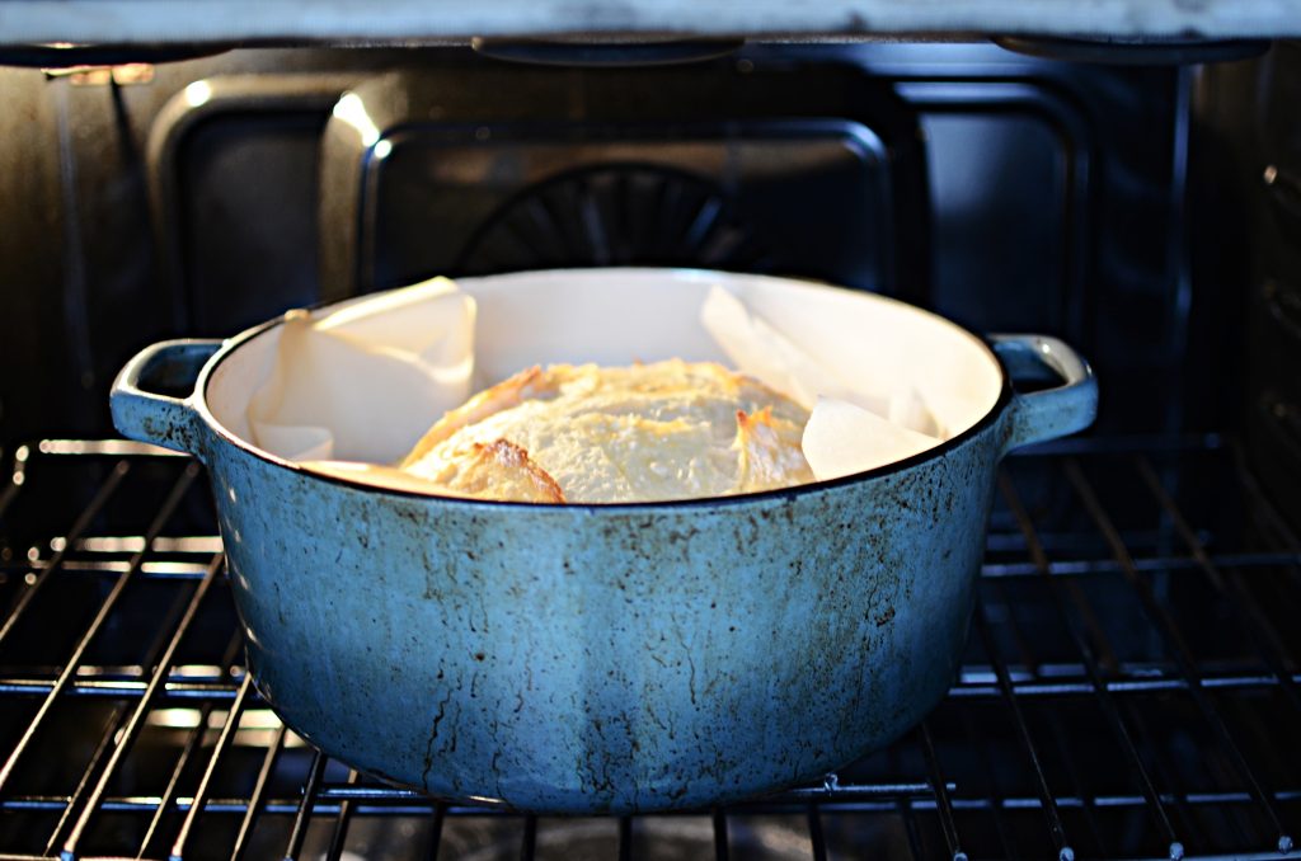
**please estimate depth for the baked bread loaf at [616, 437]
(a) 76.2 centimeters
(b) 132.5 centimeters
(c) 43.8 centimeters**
(a)

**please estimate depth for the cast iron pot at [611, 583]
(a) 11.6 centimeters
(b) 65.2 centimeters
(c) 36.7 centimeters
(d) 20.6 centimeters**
(b)

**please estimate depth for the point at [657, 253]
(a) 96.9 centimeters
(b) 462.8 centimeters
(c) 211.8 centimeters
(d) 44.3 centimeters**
(a)

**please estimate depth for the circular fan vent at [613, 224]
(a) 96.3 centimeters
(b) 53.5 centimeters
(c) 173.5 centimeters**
(a)

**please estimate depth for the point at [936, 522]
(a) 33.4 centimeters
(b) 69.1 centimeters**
(b)

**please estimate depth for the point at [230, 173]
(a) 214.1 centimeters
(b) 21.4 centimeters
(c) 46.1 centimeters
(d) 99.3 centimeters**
(d)

